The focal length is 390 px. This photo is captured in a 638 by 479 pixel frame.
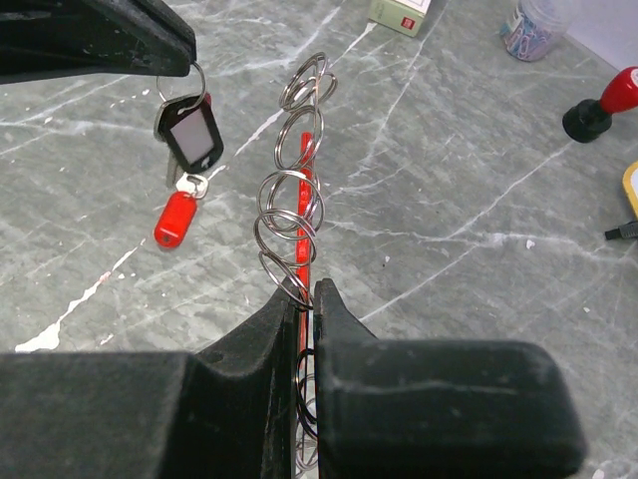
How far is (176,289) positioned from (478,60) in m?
0.383

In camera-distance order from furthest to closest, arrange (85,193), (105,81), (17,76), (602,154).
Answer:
(602,154), (105,81), (85,193), (17,76)

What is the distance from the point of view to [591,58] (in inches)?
17.69

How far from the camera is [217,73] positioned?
1.209ft

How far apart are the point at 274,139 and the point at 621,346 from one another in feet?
1.197

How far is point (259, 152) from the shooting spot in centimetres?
35.1

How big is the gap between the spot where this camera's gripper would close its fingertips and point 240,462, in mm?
102

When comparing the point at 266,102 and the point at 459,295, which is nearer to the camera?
the point at 459,295

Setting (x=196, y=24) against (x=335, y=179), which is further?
(x=196, y=24)

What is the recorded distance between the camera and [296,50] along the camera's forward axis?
1.280ft

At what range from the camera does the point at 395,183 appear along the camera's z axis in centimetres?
36.3

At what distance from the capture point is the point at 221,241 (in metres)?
0.322

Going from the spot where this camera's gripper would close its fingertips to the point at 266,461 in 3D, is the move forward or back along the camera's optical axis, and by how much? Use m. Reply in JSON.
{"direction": "back", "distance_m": 0.085}

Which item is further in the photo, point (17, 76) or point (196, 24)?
point (196, 24)

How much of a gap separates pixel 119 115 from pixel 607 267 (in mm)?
472

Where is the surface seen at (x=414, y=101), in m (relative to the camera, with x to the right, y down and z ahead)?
(0.088, -0.136, 0.393)

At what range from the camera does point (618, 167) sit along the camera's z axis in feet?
1.339

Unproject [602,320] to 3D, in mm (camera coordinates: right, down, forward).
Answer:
(252, 77, 353)

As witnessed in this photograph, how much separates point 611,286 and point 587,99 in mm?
191

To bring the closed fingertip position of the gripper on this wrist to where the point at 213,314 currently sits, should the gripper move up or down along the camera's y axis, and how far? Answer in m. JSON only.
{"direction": "down", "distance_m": 0.044}

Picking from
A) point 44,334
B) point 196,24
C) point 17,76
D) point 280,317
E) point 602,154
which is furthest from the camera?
point 602,154

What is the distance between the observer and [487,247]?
1.172ft

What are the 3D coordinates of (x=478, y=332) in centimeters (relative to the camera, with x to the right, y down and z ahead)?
(12.9, 8.2, 33.2)

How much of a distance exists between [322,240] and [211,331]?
115 mm

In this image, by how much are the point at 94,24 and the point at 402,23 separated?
1.187ft

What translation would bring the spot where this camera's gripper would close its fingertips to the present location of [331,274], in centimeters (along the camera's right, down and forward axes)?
(0.7, 1.5, 17.8)

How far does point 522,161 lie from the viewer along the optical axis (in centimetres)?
39.2
